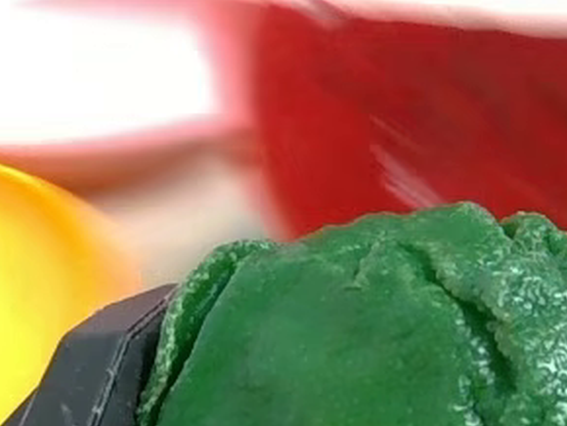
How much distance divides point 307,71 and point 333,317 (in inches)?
4.49

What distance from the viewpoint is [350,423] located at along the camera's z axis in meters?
0.06

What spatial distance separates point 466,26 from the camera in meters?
0.16

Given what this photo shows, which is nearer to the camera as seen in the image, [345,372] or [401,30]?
[345,372]

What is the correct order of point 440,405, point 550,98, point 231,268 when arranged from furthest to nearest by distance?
point 550,98 → point 231,268 → point 440,405

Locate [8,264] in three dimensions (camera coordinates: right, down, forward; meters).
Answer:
(-0.076, 0.014, 0.216)

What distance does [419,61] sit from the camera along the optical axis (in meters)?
0.17

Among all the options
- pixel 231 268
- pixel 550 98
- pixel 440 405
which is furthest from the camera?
pixel 550 98

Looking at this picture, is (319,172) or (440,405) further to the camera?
(319,172)

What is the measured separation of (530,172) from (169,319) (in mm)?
106

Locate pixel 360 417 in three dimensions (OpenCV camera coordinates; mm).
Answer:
(6, 17, 62)

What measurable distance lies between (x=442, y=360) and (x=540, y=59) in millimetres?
113

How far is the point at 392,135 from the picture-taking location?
0.17 metres

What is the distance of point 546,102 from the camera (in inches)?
6.25

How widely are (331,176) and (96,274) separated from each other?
0.231ft

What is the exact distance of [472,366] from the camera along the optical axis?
2.45 inches

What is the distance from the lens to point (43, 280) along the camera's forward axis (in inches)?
8.19

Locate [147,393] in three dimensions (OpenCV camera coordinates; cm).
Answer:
(-1.3, 1.7, 7.4)

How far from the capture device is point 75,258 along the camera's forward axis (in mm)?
211

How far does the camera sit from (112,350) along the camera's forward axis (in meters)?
0.07

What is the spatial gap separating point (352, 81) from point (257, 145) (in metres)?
0.03
